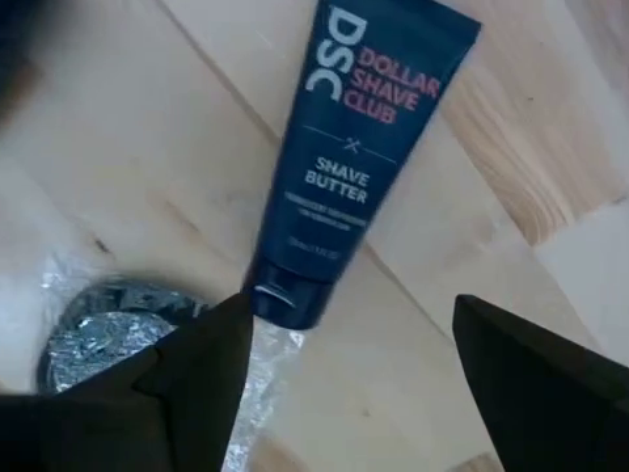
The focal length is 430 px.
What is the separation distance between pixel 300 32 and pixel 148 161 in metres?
0.06

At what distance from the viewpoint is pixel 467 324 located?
0.318 feet

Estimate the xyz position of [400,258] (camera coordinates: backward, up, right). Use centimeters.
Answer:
(-14.9, -0.8, 3.0)

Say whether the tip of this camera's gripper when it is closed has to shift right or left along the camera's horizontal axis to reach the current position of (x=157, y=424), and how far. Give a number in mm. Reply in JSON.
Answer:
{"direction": "left", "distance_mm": 32}

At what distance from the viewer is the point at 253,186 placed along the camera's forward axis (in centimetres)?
14.1

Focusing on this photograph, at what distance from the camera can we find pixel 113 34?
12.5cm

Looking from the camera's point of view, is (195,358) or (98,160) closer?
(195,358)

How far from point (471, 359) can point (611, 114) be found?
9.1 centimetres

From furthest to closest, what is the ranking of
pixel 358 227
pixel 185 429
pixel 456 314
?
pixel 358 227
pixel 456 314
pixel 185 429

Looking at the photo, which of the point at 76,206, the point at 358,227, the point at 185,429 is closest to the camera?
the point at 185,429

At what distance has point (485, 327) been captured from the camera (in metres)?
0.09

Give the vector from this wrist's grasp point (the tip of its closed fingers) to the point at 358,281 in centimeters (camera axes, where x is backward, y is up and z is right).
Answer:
(-4.4, 0.3, 0.5)

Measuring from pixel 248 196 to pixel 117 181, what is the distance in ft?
0.15

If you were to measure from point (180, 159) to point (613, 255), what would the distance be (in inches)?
5.93

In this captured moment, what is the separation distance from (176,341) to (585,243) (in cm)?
13.6

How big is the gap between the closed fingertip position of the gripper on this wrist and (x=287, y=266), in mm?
28

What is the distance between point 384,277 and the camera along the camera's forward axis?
5.98 inches

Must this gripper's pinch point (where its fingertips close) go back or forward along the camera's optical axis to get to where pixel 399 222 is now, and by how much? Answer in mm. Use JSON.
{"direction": "forward", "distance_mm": 35}

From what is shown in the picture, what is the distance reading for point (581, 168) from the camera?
0.13 meters

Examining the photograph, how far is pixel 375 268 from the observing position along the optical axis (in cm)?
15.1

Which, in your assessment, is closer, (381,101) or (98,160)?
(381,101)

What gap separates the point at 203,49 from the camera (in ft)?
0.41

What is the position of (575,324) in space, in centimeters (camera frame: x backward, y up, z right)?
(-15.6, -3.3, 9.7)

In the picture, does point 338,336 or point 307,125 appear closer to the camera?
point 307,125

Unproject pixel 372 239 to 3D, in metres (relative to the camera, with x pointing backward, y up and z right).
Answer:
(-0.146, -0.001, 0.020)

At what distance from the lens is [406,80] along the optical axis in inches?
4.55

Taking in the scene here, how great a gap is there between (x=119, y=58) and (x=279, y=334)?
0.11m
